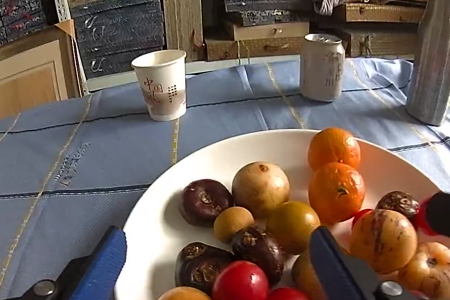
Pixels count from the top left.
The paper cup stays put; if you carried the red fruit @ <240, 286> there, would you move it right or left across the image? left
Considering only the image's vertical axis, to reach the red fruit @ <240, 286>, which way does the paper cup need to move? down
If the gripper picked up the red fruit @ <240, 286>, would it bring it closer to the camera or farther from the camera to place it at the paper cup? farther
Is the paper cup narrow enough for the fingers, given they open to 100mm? yes
